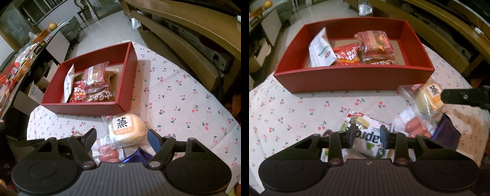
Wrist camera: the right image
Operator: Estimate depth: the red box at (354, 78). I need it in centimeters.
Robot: 18 centimeters
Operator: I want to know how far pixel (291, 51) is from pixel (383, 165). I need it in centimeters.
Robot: 26 centimeters
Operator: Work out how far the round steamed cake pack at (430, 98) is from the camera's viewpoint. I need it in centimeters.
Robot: 17 centimeters
